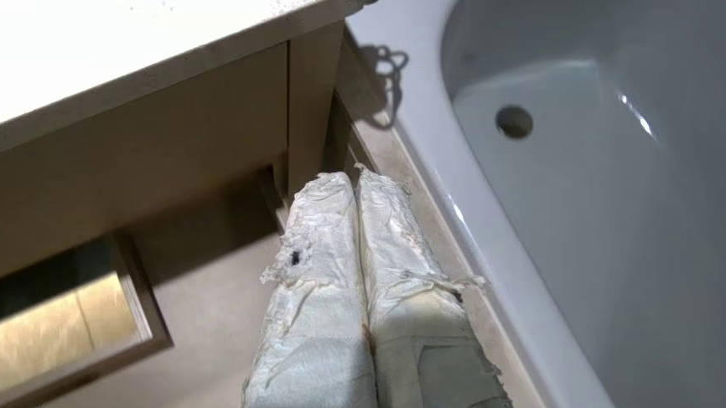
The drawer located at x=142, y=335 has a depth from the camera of 80cm.
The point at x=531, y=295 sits 65cm from the camera.
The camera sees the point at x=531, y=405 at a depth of 61cm.
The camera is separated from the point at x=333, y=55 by 55cm.
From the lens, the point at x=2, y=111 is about 39cm away.
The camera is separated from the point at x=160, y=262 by 92cm.
